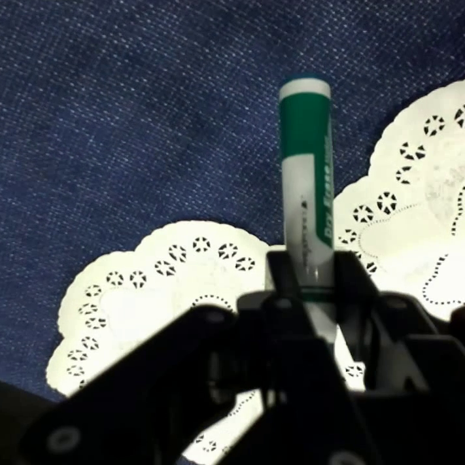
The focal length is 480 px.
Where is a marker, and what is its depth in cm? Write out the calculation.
Position in the image: (305, 91)
Edges: (284, 210), (331, 209)
Size in pixels = sqrt((331 - 284)**2 + (210 - 209)**2) = 47 px
Real size ~ 1.7 cm
Distance from the camera = focal length * real size / size in pixels = 480 * 1.7 / 47 = 17.4 cm
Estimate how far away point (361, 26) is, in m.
0.233
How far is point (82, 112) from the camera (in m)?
0.257
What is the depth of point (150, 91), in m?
0.250
